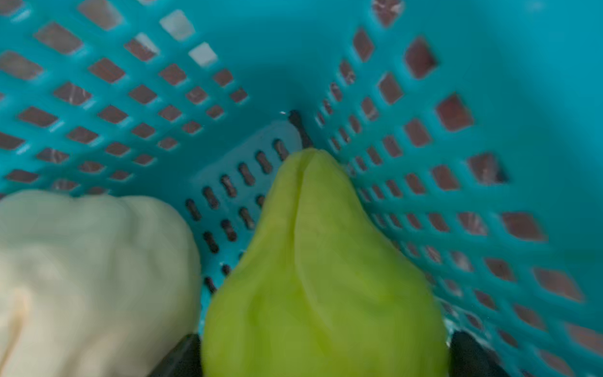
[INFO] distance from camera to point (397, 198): 10.0 cm
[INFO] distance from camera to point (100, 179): 12.5 cm
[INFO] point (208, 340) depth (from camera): 8.6 cm
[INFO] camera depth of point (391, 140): 8.2 cm
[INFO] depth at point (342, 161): 12.9 cm
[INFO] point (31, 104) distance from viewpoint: 8.8 cm
